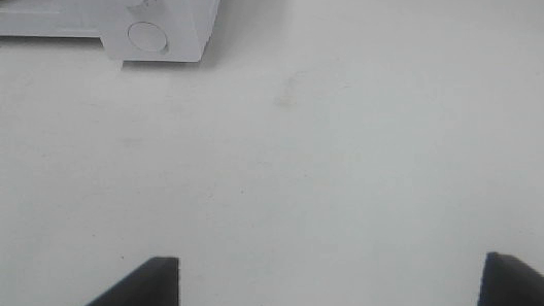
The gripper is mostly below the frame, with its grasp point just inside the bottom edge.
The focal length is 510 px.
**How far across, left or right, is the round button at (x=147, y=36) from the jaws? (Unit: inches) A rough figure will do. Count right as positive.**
-6

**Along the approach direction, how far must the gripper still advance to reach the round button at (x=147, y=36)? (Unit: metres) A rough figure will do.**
0.40

